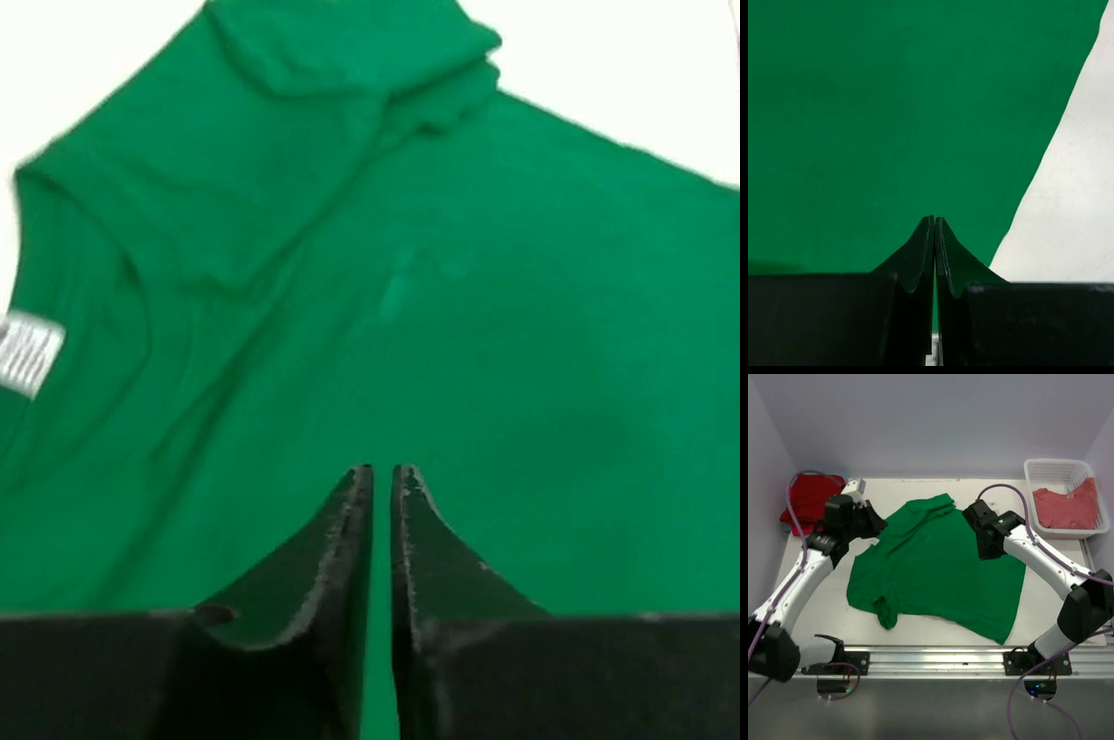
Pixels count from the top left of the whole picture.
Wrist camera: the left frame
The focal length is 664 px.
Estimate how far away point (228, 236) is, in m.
0.355
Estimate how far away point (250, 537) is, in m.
0.339
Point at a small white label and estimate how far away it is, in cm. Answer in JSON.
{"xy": [24, 352], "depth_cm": 29.6}
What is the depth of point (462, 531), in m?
0.397
